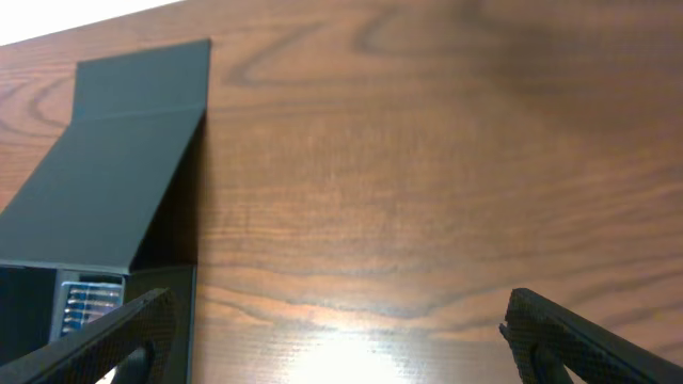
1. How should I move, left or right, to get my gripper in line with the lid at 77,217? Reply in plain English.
Confirmed: left.
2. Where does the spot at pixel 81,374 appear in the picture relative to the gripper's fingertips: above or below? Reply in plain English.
In the picture, the spot at pixel 81,374 is below the gripper's fingertips.
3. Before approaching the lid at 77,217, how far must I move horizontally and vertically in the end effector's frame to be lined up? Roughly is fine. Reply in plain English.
You'd move 25 cm to the left and 8 cm down.
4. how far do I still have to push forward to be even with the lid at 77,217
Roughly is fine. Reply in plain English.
About 21 cm along the axis.
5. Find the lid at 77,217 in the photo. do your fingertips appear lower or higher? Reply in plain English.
In the photo, the fingertips appear lower than the lid at 77,217.
